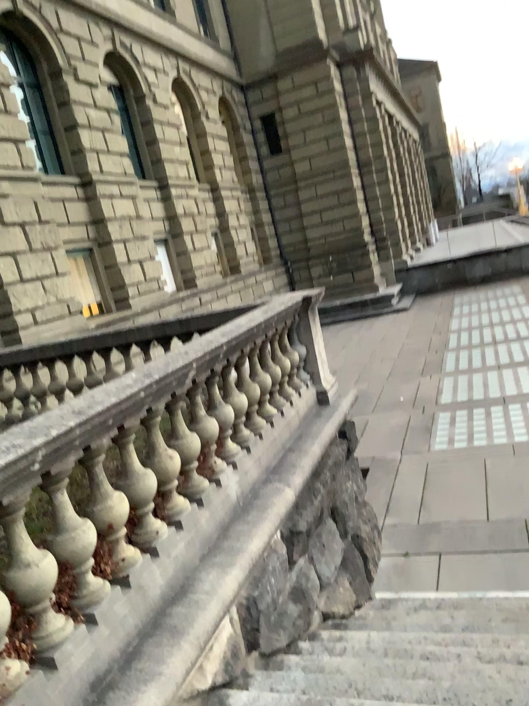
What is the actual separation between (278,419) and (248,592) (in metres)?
1.68

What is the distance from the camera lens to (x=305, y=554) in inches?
159

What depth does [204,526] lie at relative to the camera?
10.8ft

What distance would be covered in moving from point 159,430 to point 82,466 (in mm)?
643

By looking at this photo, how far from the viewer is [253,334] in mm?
4348

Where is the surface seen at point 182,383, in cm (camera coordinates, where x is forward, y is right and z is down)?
(339, -47, 22)

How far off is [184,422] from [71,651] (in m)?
1.41

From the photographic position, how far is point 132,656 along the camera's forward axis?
2.48m

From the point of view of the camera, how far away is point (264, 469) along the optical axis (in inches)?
163

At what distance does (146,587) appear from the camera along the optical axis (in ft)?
8.95

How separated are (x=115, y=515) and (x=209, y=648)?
76 centimetres

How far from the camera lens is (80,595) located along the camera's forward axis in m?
2.44

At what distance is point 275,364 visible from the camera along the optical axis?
16.0ft

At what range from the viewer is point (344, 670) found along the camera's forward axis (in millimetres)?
3135

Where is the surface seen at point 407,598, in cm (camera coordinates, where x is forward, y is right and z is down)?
(471, 116, 204)

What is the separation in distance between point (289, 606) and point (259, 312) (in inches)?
83.7

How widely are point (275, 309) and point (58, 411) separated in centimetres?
259

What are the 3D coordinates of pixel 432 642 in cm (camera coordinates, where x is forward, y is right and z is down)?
(348, 101, 177)
